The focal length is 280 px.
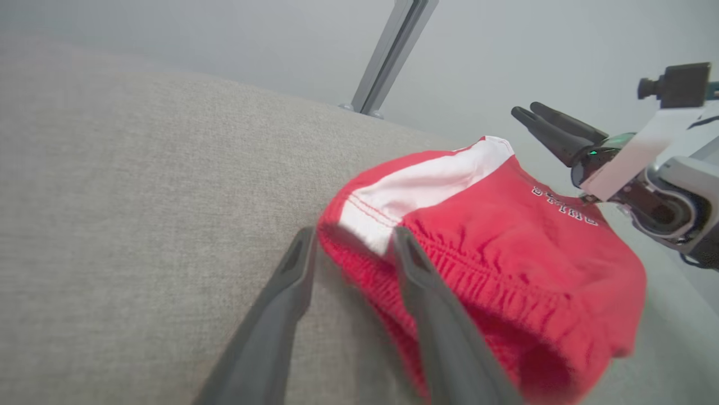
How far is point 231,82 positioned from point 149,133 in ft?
0.298

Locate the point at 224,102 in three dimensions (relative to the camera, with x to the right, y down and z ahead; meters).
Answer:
(-0.092, -0.076, 0.186)

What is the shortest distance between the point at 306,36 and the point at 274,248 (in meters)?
0.452

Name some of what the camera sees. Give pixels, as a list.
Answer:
- shorts (524,217)

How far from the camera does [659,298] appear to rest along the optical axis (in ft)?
1.025

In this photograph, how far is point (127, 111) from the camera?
0.141m

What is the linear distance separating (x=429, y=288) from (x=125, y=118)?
169mm

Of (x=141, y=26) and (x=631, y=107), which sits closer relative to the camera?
(x=141, y=26)

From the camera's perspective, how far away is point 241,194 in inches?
5.36

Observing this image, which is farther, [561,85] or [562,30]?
[561,85]

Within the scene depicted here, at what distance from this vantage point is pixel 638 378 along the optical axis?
18.4 cm

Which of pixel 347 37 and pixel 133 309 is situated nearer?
pixel 133 309

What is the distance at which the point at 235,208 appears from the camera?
129 mm

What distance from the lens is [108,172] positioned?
11.4 centimetres

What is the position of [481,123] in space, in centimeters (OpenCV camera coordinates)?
(30.9, -22.9, 69.5)

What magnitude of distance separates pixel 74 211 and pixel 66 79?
10.0cm

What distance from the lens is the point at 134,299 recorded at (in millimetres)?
89

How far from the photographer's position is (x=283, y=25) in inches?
16.92
